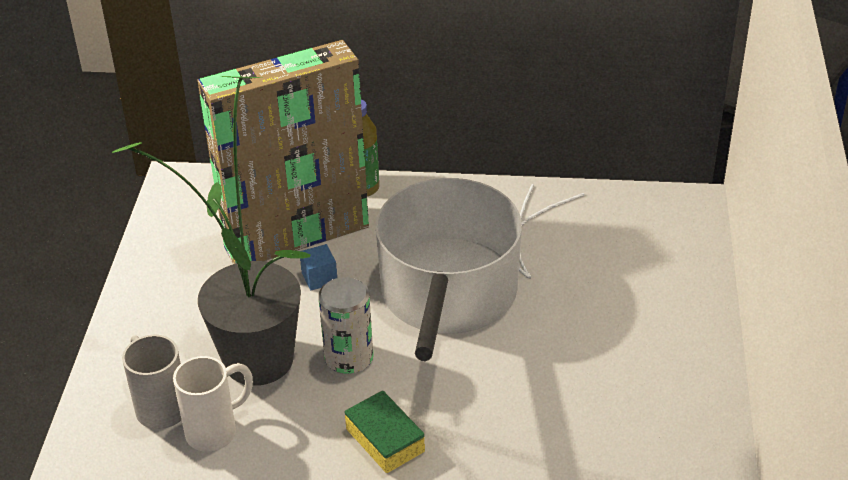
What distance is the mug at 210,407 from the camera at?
1.69 m.
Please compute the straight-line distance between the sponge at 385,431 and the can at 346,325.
0.15 m.
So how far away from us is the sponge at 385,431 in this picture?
1.71 m.
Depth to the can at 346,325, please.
1.76 m.
